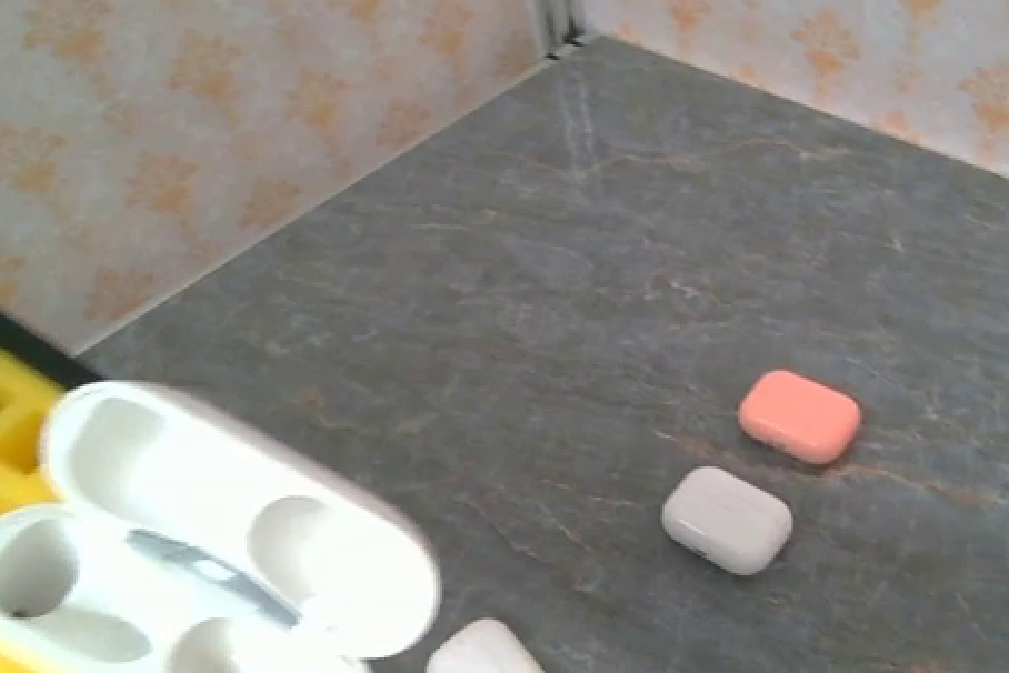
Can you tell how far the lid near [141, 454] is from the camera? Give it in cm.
12.3 centimeters.
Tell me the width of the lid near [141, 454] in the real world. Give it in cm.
1.9 centimeters.
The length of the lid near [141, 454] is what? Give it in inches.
2.4 inches.
